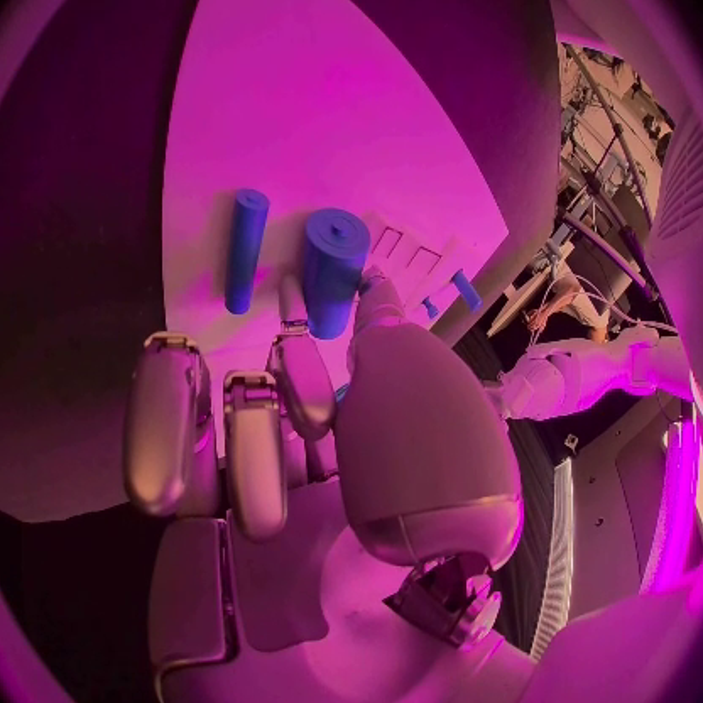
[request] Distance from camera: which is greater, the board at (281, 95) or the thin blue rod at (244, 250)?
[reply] the thin blue rod
